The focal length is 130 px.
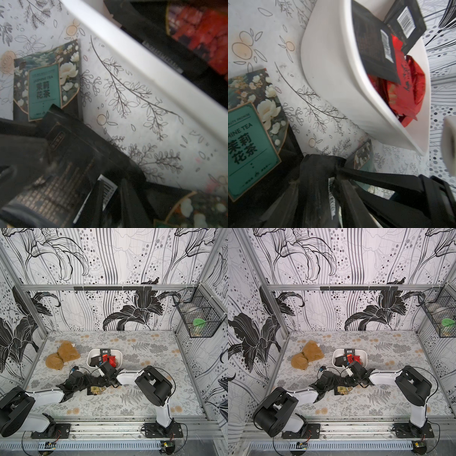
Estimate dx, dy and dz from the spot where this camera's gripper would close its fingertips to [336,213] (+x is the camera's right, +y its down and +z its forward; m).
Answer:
(0.012, 0.047, 0.043)

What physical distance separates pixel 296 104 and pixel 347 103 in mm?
47

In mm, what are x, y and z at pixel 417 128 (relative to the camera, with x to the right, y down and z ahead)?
(126, 23, 251)

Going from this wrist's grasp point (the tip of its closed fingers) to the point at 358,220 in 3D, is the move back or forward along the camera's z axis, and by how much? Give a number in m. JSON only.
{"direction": "back", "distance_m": 0.033}

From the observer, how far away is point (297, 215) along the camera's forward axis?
93mm

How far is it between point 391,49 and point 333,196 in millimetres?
168

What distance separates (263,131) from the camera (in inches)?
3.40

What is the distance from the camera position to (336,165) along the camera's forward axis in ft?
0.49

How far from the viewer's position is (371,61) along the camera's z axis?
5.02 inches

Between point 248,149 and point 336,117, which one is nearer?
point 248,149

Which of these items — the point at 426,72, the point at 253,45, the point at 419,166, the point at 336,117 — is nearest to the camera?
the point at 253,45

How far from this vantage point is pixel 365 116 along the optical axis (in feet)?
0.44

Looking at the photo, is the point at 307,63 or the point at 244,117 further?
the point at 307,63

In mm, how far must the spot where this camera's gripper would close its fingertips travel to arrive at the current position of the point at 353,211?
37

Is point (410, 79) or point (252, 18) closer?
point (252, 18)

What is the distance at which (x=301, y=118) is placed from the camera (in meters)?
0.12

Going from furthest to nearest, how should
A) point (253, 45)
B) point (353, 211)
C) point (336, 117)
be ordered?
point (336, 117) → point (253, 45) → point (353, 211)

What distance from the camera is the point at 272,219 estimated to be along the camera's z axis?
0.06m

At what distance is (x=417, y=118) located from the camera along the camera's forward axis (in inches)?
10.18

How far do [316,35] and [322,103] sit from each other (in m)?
0.07

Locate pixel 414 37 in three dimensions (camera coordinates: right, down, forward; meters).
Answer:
(0.102, -0.105, 0.211)

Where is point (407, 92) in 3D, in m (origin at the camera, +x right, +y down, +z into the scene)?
(0.075, -0.024, 0.169)

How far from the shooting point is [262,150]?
3.35 inches

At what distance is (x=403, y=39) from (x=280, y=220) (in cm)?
23.5

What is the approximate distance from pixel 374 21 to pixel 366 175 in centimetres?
15.7

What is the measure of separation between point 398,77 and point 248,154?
16.5cm

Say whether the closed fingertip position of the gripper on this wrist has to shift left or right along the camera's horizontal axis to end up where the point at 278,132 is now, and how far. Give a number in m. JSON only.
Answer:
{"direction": "left", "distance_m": 0.033}
